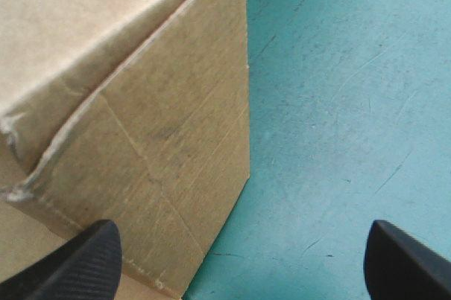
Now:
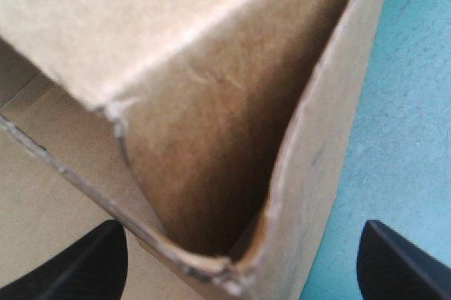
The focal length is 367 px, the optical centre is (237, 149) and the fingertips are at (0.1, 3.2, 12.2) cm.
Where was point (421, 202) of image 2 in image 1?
[318, 175]
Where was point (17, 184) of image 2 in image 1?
out of view
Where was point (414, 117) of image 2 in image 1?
[310, 105]
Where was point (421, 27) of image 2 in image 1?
[312, 26]
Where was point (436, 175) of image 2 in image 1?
[329, 152]
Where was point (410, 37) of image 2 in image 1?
[303, 35]
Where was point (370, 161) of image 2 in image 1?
[276, 144]
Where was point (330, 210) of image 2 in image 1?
[241, 188]
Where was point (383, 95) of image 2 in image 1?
[283, 87]
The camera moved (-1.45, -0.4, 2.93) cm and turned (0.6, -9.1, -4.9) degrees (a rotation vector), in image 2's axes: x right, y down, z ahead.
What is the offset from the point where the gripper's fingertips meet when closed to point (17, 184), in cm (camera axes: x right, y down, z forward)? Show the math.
Match in image 1: out of view, so can't triangulate
Depth ≈ 29.3 cm
Right of the camera ≈ -17.3 cm
Down from the camera ≈ 2.8 cm
Offset = (right, down, depth) − fingertips = (-17.3, 2.8, 29.3) − (0.1, 3.2, 12.2) = (-17.4, -0.4, 17.1) cm
Would the fingertips close on that exact spot? no
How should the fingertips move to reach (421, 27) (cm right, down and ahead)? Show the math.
Match in image 1: (312, 26)
Lens distortion: small
Corrected for the turn = (312, 26) rotated by (-0.6, 9.1, 4.9) degrees = (386, 34)
Disparity in x = 386 − 421 = -35 px
Pixels from centre = 386 − 237 = 149 px
Depth = (focal length × move right − pixels from centre × move ahead) ÷ disparity = (367 × (-1.45) − 149 × 2.93) ÷ (-35) = (-532.15 − 436.57) ÷ (-35) = -968.72 ÷ (-35) = 27.7 cm
Right of the camera ≈ 13.7 cm
Down from the camera ≈ -9.1 cm
Offset = (right, down, depth) − fingertips = (13.7, -9.1, 27.7) − (0.1, 3.2, 12.2) = (13.6, -12.3, 15.5) cm
Would the fingertips close on that exact spot? no
